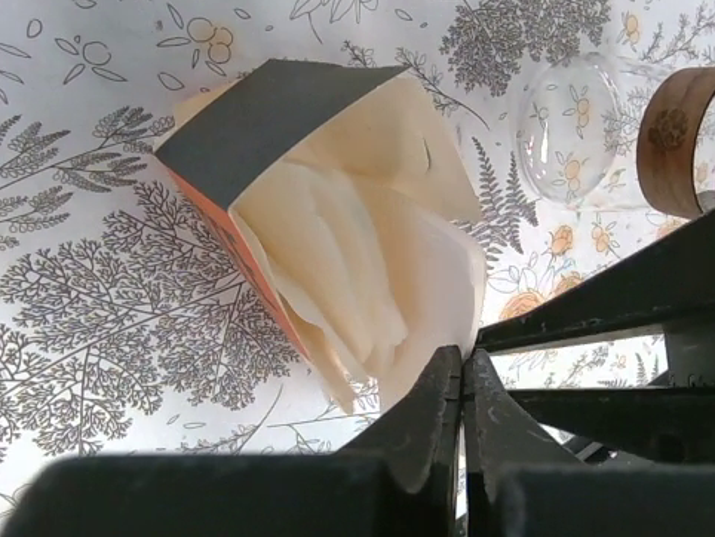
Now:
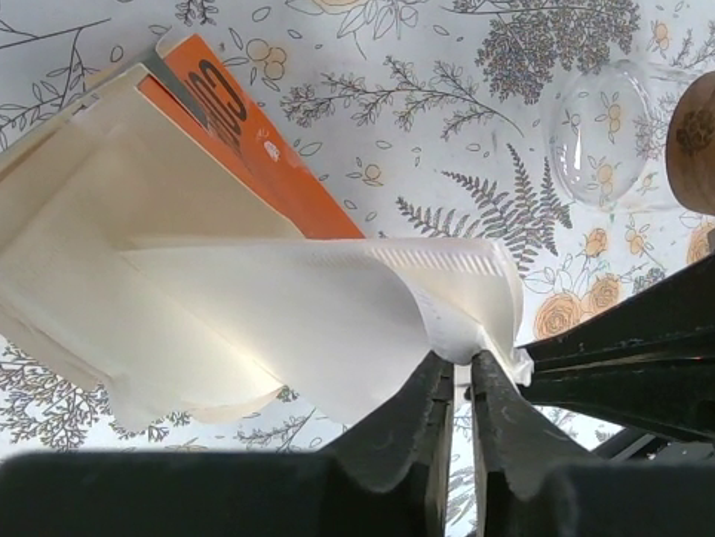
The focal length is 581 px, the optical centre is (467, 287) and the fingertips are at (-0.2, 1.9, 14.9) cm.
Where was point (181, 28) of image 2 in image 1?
[111, 2]
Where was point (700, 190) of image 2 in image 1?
[671, 192]
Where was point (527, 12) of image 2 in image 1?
out of view
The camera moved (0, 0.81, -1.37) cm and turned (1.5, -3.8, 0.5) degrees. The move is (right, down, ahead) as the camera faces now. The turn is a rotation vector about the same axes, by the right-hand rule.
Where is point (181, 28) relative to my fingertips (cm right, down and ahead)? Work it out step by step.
Match in image 1: (111, 2)
Lens distortion: small, but the point shifts too little to triangulate reliably
Depth by eye ≈ 22.3 cm
Right of the camera ≈ -11.1 cm
Down from the camera ≈ -10.1 cm
Offset = (right, down, depth) - fingertips = (-11.1, -10.1, 22.3) - (-0.2, 1.9, 14.9) = (-10.9, -12.0, 7.4) cm
Would the fingertips close on that exact spot? no
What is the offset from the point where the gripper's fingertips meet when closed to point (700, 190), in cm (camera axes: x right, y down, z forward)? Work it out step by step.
Match in image 1: (671, 192)
Lens distortion: small, but the point shifts too little to triangulate reliably
Depth by eye ≈ 27.0 cm
Right of the camera = (x - centre x) × depth / focal length = (700 - 467) × 27.0 / 581 = 10.8 cm
Down from the camera = (y - centre y) × depth / focal length = (190 - 287) × 27.0 / 581 = -4.5 cm
Offset = (right, down, depth) - fingertips = (10.8, -4.5, 27.0) - (-0.2, 1.9, 14.9) = (11.0, -6.4, 12.1) cm
Would the fingertips close on that exact spot? no
